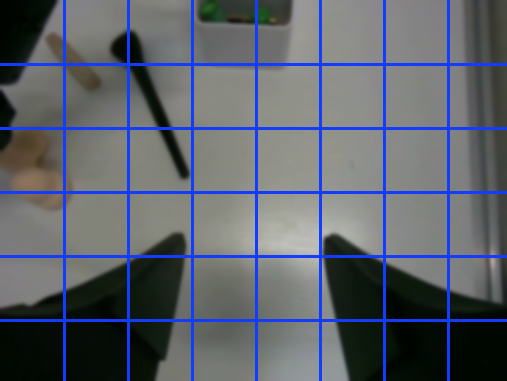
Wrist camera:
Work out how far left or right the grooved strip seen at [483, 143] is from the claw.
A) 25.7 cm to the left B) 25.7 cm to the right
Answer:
B) 25.7 cm to the right
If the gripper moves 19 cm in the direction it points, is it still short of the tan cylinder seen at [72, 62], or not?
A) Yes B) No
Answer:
A) Yes
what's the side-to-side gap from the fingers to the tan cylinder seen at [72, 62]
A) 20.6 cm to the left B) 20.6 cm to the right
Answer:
A) 20.6 cm to the left
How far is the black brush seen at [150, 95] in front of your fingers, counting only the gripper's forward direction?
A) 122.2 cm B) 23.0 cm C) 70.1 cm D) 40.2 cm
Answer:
B) 23.0 cm
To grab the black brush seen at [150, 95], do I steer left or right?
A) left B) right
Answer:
A) left
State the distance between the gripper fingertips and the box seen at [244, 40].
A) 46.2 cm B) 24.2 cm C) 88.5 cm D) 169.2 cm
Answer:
B) 24.2 cm
